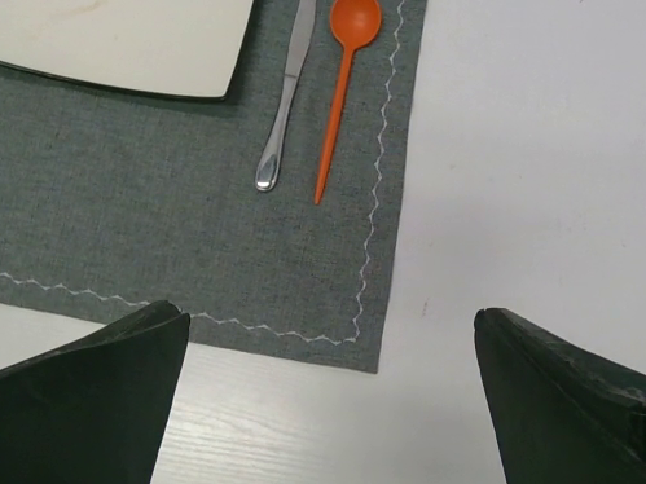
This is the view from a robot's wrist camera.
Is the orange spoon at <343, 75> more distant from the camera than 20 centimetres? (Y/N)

Y

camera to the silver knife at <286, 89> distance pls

41.3 centimetres

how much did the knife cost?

Can't tell from the photo.

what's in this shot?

A grey placemat with zigzag stitching on a white table, holding part of a white plate, a silver knife and an orange spoon, with two dark gripper fingers at the bottom.

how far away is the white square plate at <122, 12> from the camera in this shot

41.6 centimetres

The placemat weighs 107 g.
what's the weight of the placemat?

The placemat weighs 107 g.

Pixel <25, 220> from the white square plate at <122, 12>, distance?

18.4 centimetres

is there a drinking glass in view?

No, there's no drinking glass in view.

